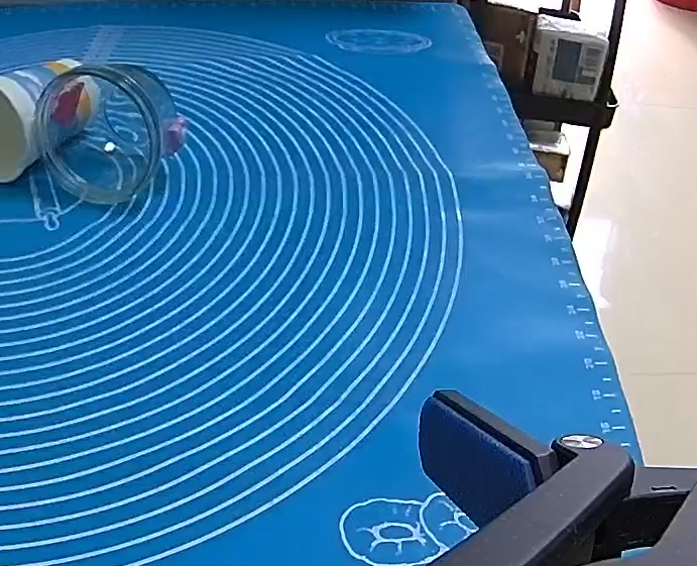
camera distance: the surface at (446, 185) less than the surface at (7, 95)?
No
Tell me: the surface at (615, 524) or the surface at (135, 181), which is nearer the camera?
The surface at (615, 524)
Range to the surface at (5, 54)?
23.7 inches
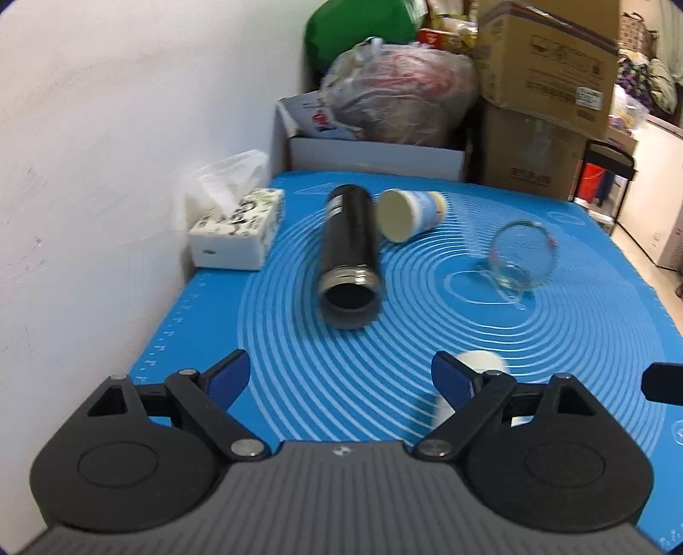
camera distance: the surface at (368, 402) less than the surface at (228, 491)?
No
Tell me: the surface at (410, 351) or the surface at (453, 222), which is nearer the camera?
The surface at (410, 351)
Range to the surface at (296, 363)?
10.5 inches
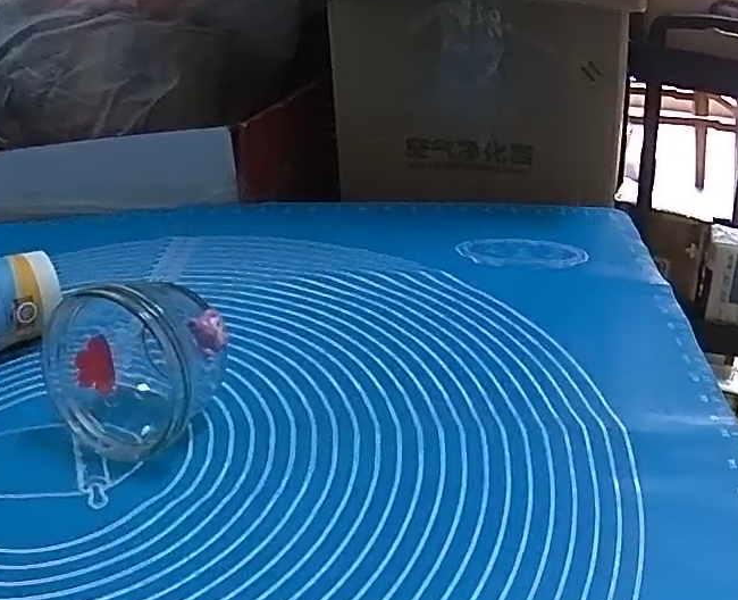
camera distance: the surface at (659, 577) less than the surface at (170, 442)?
Yes
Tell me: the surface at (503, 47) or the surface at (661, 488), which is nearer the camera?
The surface at (661, 488)
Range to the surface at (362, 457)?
15.1 inches
